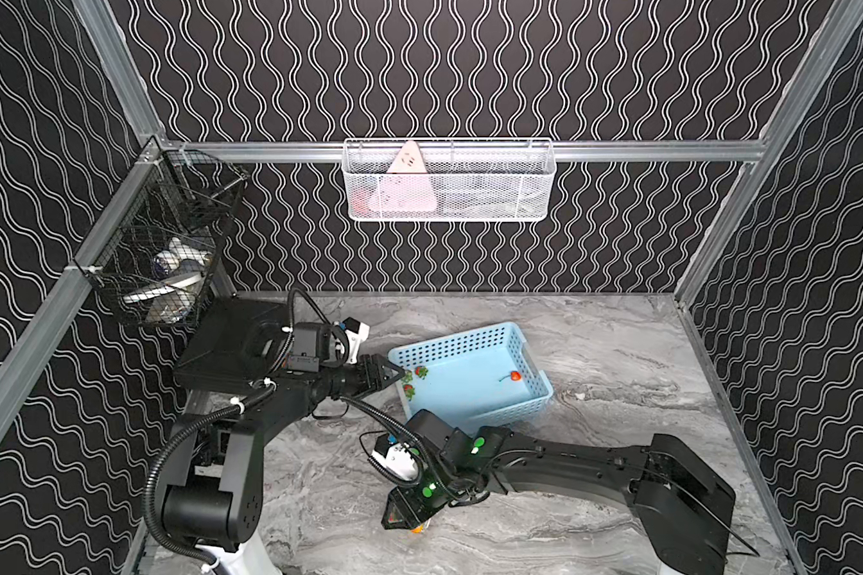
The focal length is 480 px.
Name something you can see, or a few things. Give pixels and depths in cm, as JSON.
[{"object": "pink triangular object", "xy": [406, 186], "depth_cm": 87.4}, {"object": "white items in corner basket", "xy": [180, 267], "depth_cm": 88.4}, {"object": "black wire corner basket", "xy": [168, 226], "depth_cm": 102.5}]
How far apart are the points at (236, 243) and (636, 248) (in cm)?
96.6
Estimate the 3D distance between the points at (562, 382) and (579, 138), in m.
0.51
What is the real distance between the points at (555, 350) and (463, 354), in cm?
21.7
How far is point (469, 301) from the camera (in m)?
1.22
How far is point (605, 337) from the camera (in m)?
1.15
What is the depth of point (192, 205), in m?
0.95
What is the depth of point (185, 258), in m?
0.91
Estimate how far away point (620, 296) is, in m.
1.24
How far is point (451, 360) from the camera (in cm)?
107.6
